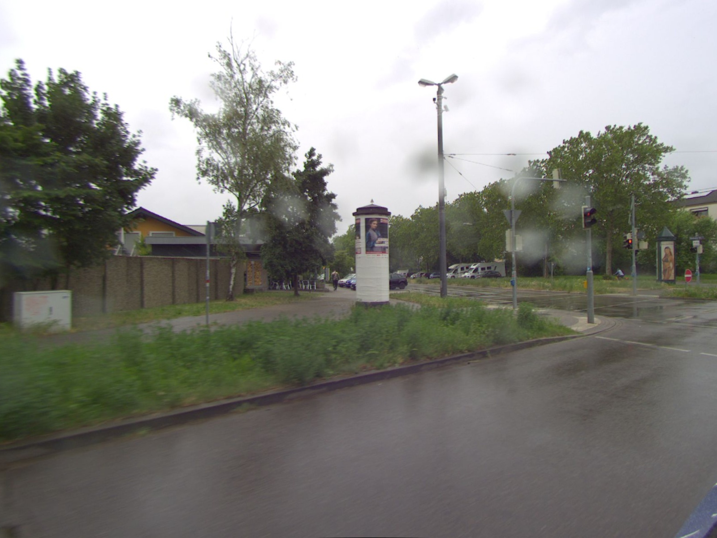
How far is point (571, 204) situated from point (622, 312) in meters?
39.6

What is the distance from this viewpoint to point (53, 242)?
1556 centimetres

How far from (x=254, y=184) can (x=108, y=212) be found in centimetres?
825

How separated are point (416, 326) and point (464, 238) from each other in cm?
7133

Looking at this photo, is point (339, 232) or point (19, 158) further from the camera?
point (339, 232)

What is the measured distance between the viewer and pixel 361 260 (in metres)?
18.6

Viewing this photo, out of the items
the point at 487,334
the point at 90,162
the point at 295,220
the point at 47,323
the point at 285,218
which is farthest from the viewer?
the point at 285,218

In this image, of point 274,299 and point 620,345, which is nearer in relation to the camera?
point 620,345

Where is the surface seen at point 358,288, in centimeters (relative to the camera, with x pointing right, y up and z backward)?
(1, -79, -1884)

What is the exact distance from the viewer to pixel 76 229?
544 inches

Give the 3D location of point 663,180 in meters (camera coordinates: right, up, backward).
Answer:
(29.64, 8.29, -42.11)

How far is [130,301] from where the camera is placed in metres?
20.0

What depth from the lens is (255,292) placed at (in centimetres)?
3088

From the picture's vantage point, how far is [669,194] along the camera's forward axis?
4604 cm

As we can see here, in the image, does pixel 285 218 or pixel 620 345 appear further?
pixel 285 218

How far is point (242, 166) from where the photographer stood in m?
22.7

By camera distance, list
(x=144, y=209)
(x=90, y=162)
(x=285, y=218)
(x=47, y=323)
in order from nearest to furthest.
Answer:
(x=47, y=323) → (x=90, y=162) → (x=285, y=218) → (x=144, y=209)

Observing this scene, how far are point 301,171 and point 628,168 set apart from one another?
36868 millimetres

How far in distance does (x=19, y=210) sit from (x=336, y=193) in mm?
16234

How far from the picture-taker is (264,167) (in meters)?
20.5

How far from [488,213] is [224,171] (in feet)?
187

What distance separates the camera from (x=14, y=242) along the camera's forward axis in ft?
49.7

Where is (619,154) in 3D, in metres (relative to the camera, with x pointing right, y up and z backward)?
(24.77, 10.39, -41.23)
